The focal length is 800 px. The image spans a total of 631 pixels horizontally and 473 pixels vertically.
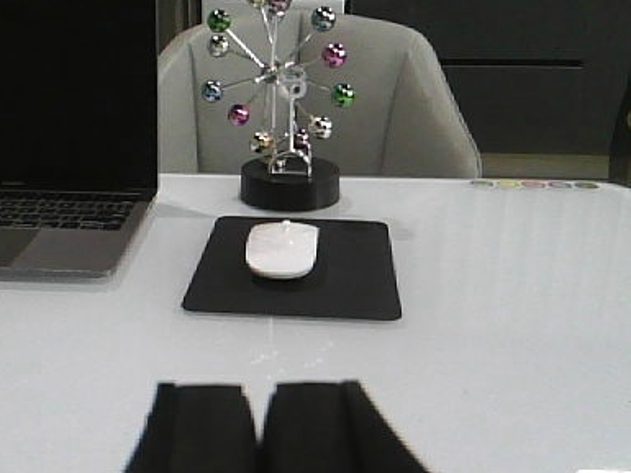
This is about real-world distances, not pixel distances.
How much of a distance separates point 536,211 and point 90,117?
0.46 m

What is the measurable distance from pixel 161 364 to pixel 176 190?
36.2cm

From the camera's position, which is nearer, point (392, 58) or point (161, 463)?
point (161, 463)

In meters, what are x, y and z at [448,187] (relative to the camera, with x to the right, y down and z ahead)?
(0.143, -0.054, 0.892)

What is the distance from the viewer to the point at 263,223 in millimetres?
766

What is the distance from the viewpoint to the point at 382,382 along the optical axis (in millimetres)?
513

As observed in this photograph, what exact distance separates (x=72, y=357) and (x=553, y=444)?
29.8 cm

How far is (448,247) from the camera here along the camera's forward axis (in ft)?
2.38

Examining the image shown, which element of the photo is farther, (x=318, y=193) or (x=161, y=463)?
(x=318, y=193)

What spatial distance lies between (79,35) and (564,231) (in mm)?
505

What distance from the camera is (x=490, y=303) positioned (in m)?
0.63

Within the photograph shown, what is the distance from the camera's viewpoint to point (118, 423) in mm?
458

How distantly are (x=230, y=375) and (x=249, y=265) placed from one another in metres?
0.14

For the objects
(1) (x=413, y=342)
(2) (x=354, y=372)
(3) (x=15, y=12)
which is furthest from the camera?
(3) (x=15, y=12)

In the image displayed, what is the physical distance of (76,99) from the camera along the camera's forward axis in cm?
80.1

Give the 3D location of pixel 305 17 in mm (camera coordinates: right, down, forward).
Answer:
(-13, -291, 1068)

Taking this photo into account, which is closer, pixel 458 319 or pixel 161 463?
pixel 161 463

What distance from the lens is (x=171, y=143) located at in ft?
3.28

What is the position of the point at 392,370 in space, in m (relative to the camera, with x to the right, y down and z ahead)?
(0.049, 0.086, 0.527)

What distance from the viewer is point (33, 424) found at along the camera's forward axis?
0.45m

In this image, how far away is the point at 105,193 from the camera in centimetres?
80.6

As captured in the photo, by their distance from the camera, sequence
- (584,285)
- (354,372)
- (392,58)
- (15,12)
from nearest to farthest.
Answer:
(354,372) → (584,285) → (15,12) → (392,58)

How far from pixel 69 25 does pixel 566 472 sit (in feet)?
2.00
